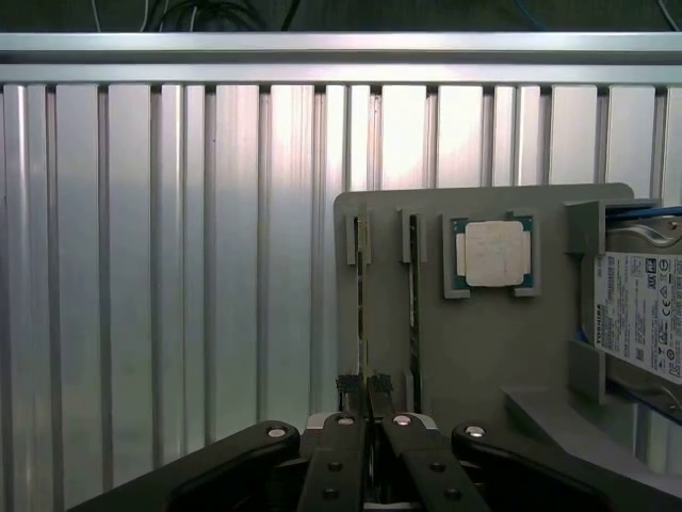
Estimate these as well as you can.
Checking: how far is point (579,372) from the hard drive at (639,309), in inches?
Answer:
The distance from point (579,372) to the hard drive at (639,309) is 3 inches.
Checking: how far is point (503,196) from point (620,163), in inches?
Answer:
The distance from point (503,196) to point (620,163) is 4 inches.
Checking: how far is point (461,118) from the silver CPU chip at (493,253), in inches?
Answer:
The distance from point (461,118) to the silver CPU chip at (493,253) is 4 inches.
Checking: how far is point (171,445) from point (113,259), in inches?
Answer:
The distance from point (171,445) to point (113,259) is 6 inches.
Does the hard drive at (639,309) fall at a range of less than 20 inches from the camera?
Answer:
yes
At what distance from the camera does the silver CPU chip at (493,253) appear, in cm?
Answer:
The estimated depth of the silver CPU chip at (493,253) from the camera is 28 centimetres.
